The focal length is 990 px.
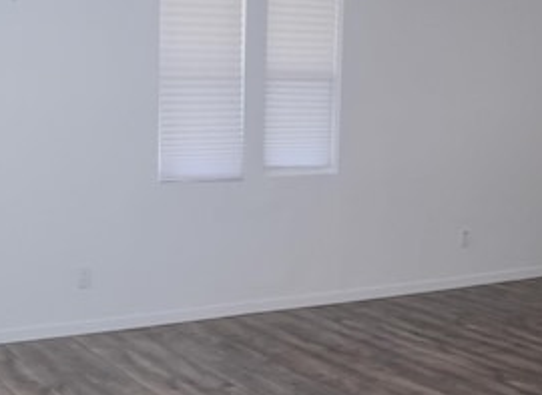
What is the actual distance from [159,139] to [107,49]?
24.6 inches

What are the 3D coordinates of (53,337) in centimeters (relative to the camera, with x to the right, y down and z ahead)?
(-126, 81, 566)

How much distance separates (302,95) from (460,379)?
2296 millimetres

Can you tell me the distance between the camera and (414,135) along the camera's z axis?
690 centimetres

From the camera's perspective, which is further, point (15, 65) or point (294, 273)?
point (294, 273)

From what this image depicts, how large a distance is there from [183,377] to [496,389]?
1.56 m

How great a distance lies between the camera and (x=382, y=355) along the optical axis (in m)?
5.43

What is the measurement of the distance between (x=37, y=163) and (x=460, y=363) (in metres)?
2.58

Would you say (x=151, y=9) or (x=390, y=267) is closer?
(x=151, y=9)

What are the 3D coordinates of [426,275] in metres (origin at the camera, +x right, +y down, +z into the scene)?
(1.12, 0.56, 7.09)

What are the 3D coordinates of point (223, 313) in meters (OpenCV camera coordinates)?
(-0.30, 0.74, 6.26)

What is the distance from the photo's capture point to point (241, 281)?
633 cm

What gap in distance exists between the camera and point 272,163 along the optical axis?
6.41m

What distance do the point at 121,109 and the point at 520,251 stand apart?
3.43 metres

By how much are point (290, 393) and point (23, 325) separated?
176 cm

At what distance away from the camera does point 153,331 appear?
5.87 metres

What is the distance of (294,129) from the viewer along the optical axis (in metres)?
6.46

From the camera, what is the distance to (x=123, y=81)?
577 cm

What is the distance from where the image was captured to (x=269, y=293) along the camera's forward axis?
644cm

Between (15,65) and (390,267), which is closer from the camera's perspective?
(15,65)

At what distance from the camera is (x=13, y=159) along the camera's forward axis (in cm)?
545
